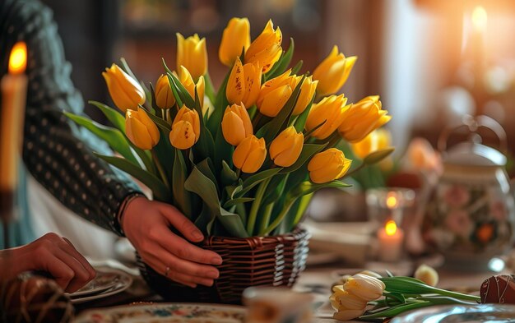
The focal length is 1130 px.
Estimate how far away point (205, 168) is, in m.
1.52
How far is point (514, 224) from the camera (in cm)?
202.3
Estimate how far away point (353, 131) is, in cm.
158.3
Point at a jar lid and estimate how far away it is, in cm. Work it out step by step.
Location: (474, 155)
Edge pixels: (445, 154), (505, 158)
Size in the image = √((505 - 445)² + (158 - 154)²) = 60 px
Physical size ≈ 11.0 cm
Distance = focal length × physical size / size in the image = 1130 × 11.0 / 60 = 207.2 cm
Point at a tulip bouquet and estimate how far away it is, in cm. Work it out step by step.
Location: (237, 131)
Edge pixels: (69, 117), (387, 119)
Size in the image = √((387 - 69)² + (119 - 117)²) = 318 px
Physical size ≈ 43.9 cm
Distance = focal length × physical size / size in the image = 1130 × 43.9 / 318 = 156.0 cm
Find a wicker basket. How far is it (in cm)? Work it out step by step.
Location: (239, 267)
Edge pixels: (152, 288), (307, 251)
Size in the image = √((307 - 152)² + (288 - 251)²) = 159 px
Physical size ≈ 22.4 cm
Distance = focal length × physical size / size in the image = 1130 × 22.4 / 159 = 159.2 cm
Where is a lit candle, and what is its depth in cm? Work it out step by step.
Location: (390, 242)
Edge pixels: (390, 261), (392, 220)
Size in the image = √((392 - 390)² + (261 - 220)²) = 41 px
Physical size ≈ 7.6 cm
Distance = focal length × physical size / size in the image = 1130 × 7.6 / 41 = 209.5 cm
